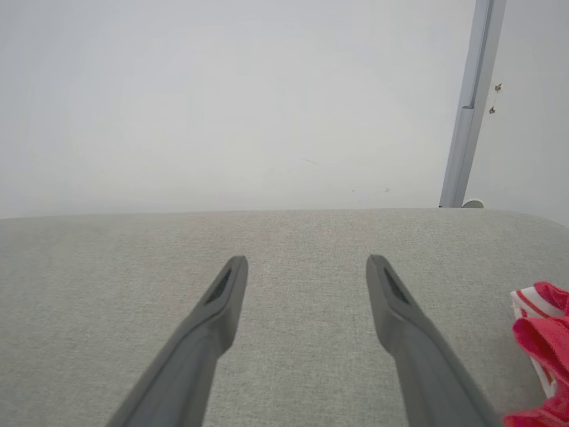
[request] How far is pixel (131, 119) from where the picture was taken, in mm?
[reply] I'd say 544 millimetres.
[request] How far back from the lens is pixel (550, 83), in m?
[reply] 0.415 metres from the camera.
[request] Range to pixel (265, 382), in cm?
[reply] Roughly 20.1 centimetres from the viewpoint.
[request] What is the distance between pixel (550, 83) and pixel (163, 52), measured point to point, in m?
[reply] Straight line: 0.611 metres.
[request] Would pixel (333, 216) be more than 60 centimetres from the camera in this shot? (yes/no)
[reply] No
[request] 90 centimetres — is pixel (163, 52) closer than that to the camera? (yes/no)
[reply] Yes
